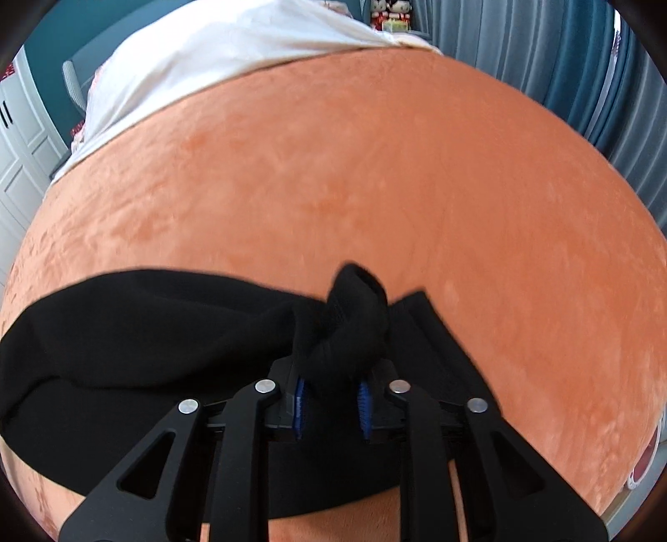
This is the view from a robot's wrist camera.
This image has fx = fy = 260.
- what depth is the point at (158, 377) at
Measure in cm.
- 14.9 centimetres
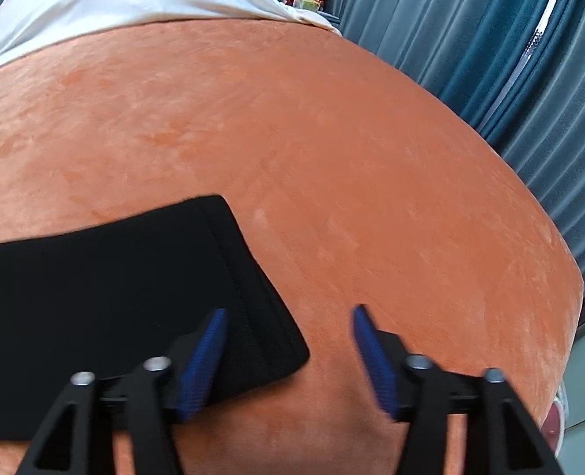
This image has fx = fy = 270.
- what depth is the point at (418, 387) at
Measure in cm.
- 6.4 centimetres
